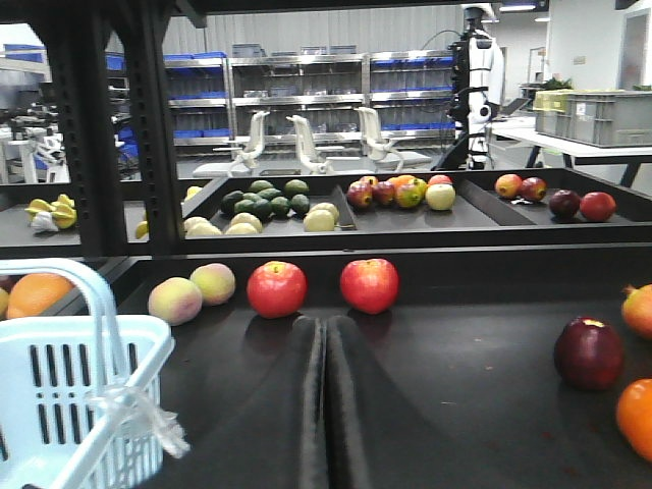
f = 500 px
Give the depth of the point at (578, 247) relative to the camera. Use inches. 36.1
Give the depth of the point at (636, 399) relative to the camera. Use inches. 19.8
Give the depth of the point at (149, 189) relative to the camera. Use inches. 36.9
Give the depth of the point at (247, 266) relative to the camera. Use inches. 36.8
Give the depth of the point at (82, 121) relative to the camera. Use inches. 36.0
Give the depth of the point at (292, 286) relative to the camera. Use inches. 31.8
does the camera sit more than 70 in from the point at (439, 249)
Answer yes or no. no
